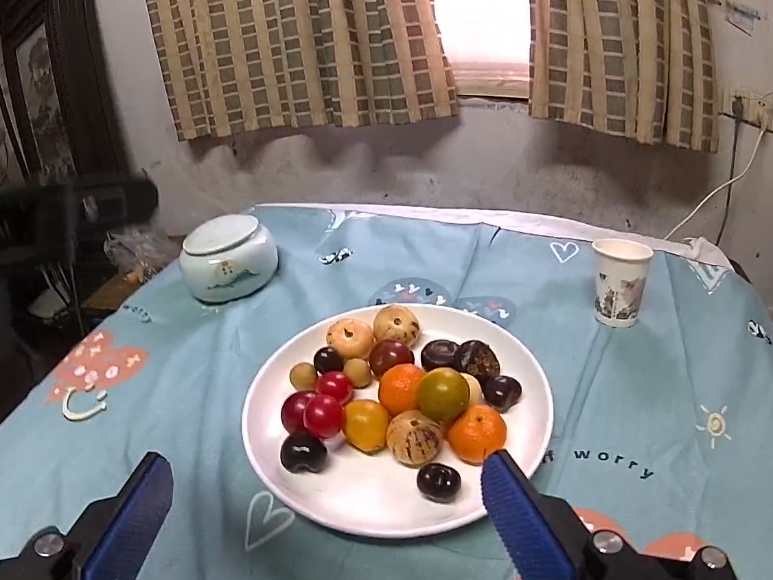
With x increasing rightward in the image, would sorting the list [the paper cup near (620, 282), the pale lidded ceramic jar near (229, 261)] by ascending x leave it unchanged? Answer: No.
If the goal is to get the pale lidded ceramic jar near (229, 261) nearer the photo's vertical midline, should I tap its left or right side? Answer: Left.
